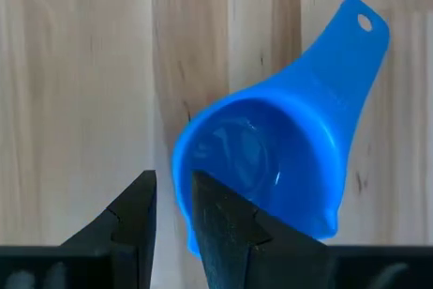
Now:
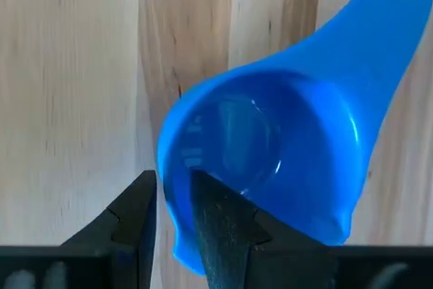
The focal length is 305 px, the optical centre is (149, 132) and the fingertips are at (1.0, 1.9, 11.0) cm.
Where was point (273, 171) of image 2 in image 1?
[273, 182]
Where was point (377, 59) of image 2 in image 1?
[344, 84]
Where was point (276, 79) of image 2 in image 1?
[266, 102]
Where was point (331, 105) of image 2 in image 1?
[310, 121]
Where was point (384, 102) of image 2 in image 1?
[353, 118]
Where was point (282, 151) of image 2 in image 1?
[278, 164]
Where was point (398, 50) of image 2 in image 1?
[361, 76]
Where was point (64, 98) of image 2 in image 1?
[95, 123]
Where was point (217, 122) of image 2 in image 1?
[223, 141]
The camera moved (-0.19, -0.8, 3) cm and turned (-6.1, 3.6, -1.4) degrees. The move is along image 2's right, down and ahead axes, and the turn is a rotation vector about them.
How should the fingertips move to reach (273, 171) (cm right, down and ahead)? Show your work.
In image 1: (273, 182)
Lens distortion: small
With the camera's turn undone = (273, 182) rotated by (6.1, -3.6, 1.4) degrees = (249, 151)
Shift in x = 249 - 273 = -24 px
Pixels from centre = 249 - 149 = 100 px
Depth = (focal length * move right - pixels from centre * move ahead) / shift = (305 * (-0.19) - 100 * 3) / (-24) = (-57.95 - 300) / (-24) = -357.95 / (-24) = 14.9 cm
Right of the camera = (x - centre x) * depth / focal length = (273 - 149) * 14.9 / 305 = 6.1 cm
Down from the camera = (y - centre y) * depth / focal length = (171 - 132) * 14.9 / 305 = 1.9 cm
Offset = (right, down, depth) - fingertips = (6.1, 1.9, 14.9) - (1.0, 1.9, 11.0) = (5.1, 0.0, 3.9) cm
Would closing now pinch that exact spot? no
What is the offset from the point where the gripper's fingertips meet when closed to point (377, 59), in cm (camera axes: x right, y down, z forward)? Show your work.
In image 1: (344, 84)
Lens distortion: small
With the camera's turn undone = (344, 84) rotated by (6.1, -3.6, 1.4) degrees = (323, 57)
Shift in x = 323 - 377 = -54 px
Pixels from centre = 323 - 149 = 174 px
Depth = (focal length * move right - pixels from centre * move ahead) / shift = (305 * (-0.19) - 174 * 3) / (-54) = (-57.95 - 522) / (-54) = -579.95 / (-54) = 10.7 cm
Right of the camera = (x - centre x) * depth / focal length = (377 - 149) * 10.7 / 305 = 8.0 cm
Down from the camera = (y - centre y) * depth / focal length = (59 - 132) * 10.7 / 305 = -2.6 cm
Offset = (right, down, depth) - fingertips = (8.0, -2.6, 10.7) - (1.0, 1.9, 11.0) = (7.0, -4.5, -0.3) cm
Would closing now pinch that exact spot? no
